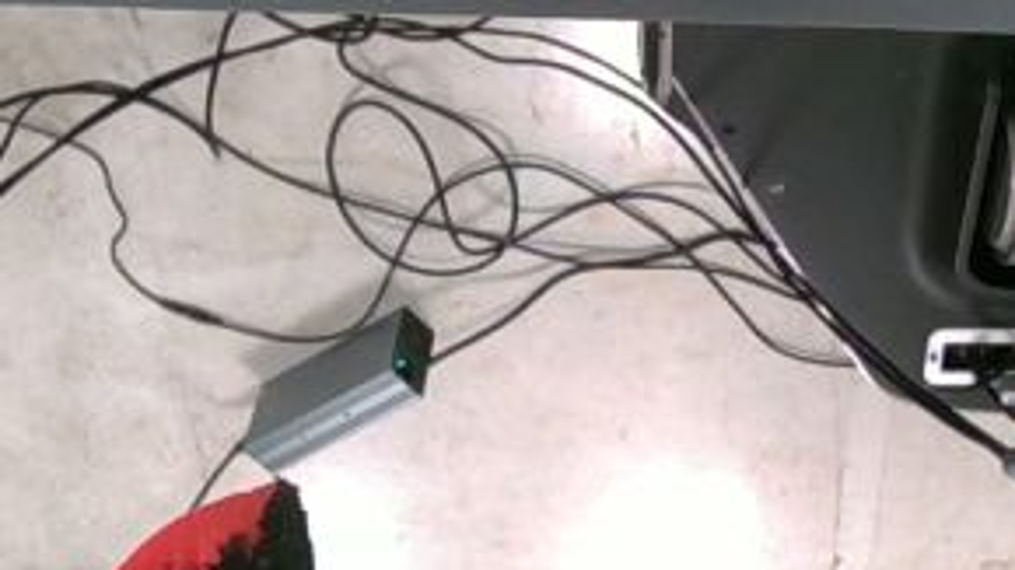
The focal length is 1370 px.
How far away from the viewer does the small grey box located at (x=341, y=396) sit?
Close to 4.6 feet.

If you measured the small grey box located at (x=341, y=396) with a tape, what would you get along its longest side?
Around 0.8 feet, longest side.

